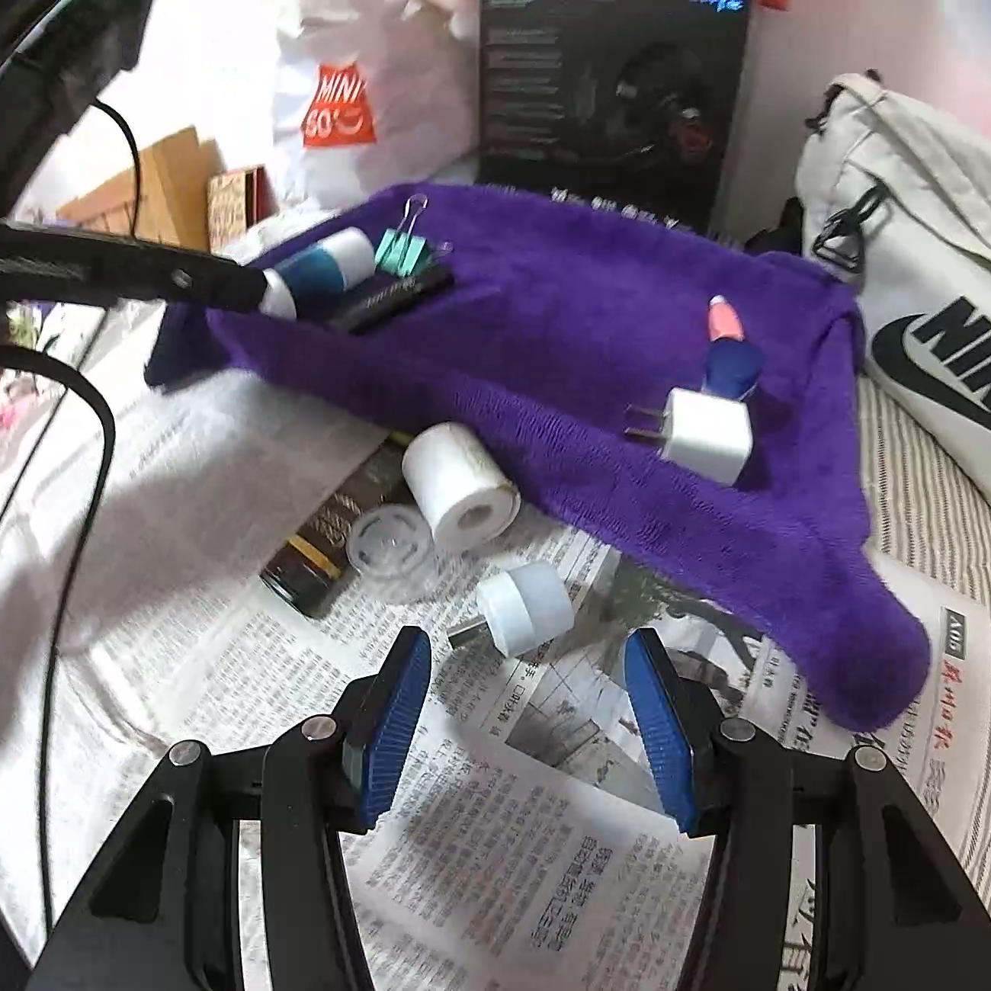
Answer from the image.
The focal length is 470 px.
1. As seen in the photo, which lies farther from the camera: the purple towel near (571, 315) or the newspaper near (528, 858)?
the purple towel
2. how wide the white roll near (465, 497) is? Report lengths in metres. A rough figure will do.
0.03 metres
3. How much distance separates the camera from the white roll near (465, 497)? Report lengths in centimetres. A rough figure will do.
13 centimetres
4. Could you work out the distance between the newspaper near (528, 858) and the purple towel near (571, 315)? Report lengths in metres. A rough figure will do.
0.24 metres
